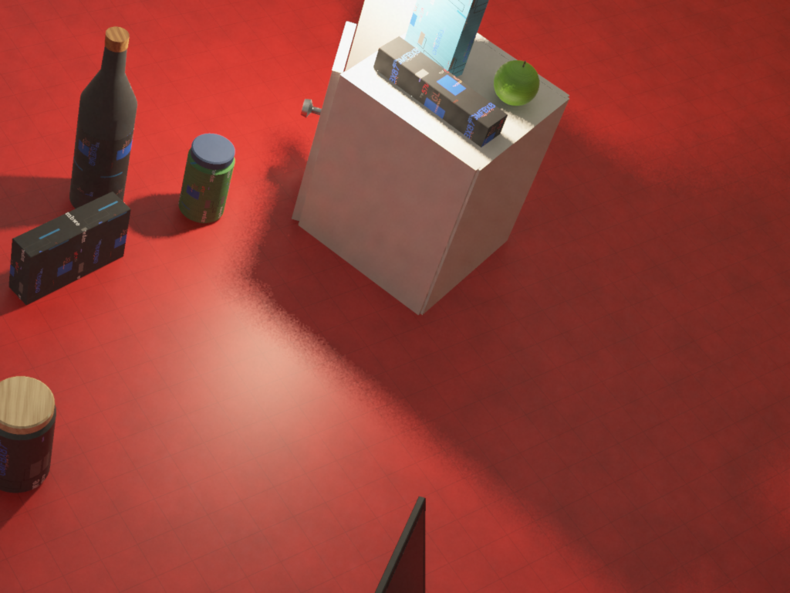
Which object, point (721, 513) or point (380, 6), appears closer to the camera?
point (721, 513)

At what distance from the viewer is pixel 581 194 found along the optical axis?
7.602 ft

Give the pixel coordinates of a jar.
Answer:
[25,433]

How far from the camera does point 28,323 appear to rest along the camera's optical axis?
188.1cm

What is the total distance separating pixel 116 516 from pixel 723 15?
163.1cm

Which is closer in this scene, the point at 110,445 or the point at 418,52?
the point at 110,445

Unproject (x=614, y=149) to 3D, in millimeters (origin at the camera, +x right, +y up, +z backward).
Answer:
(369, 247, -2414)

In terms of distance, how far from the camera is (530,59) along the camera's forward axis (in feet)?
8.275

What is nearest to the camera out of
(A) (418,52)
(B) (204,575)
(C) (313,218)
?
(B) (204,575)

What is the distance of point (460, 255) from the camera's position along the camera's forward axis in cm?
203.1

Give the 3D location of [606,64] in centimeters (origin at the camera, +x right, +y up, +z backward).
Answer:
(37.7, 41.4, -256.6)

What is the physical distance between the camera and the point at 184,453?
1.807 meters

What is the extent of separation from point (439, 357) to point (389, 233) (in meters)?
0.186

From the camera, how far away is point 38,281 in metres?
1.881

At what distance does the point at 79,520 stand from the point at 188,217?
0.525 m

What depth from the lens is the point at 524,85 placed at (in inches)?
75.25

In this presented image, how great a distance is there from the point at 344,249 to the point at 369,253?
4.8 centimetres

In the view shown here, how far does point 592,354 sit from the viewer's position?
6.861 ft
